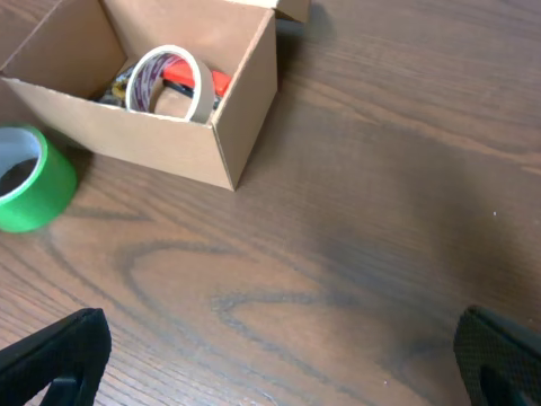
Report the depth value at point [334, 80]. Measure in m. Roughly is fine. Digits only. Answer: 0.40
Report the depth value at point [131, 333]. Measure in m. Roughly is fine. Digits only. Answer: 0.30
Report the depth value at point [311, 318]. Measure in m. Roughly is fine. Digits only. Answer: 0.29
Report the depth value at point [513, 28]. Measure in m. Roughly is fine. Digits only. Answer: 0.43
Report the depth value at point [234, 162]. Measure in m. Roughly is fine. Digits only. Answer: 0.33
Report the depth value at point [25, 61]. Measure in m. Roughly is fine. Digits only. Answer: 0.31
